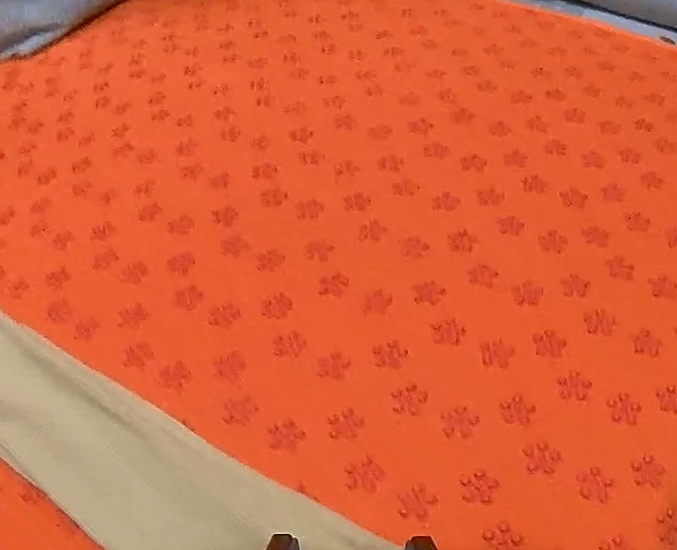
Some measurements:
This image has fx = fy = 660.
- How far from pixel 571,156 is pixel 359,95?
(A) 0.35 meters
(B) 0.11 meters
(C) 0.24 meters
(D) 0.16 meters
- (B)
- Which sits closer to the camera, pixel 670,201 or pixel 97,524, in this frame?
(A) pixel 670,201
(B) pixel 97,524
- (B)
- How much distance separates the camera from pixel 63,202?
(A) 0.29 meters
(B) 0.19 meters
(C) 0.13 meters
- (A)
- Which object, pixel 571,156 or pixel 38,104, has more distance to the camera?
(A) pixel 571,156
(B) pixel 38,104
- (B)
